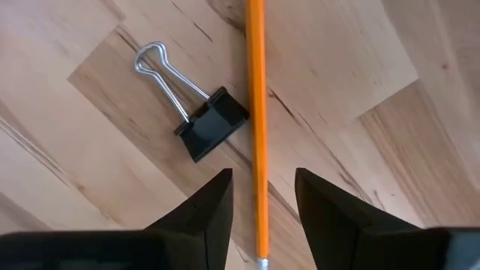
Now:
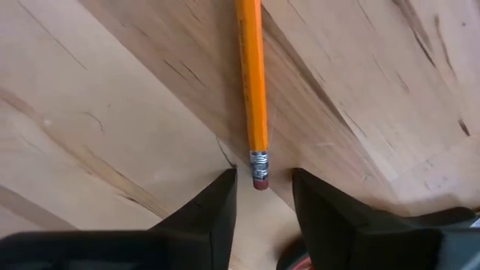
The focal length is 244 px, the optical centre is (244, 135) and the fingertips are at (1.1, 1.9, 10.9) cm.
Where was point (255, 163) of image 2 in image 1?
[260, 265]
